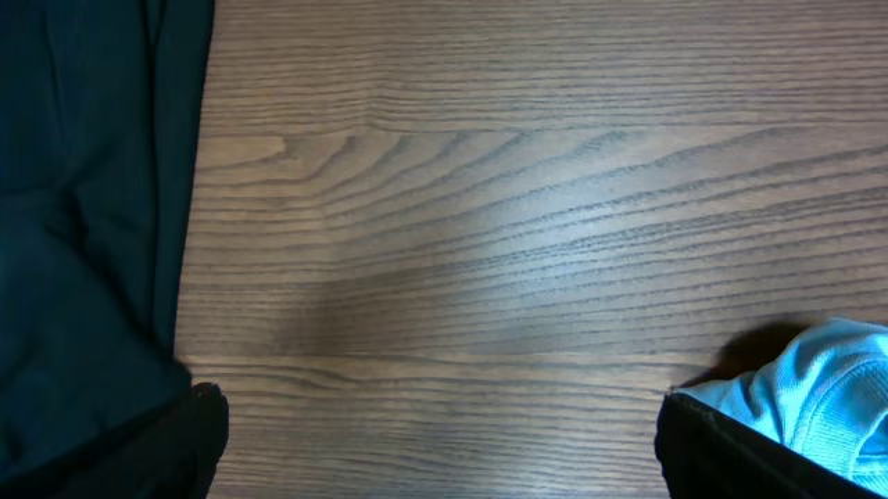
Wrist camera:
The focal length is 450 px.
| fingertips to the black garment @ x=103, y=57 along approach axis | 197 mm |
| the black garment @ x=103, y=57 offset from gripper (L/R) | Left by 189 mm |
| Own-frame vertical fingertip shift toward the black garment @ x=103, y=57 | Up |
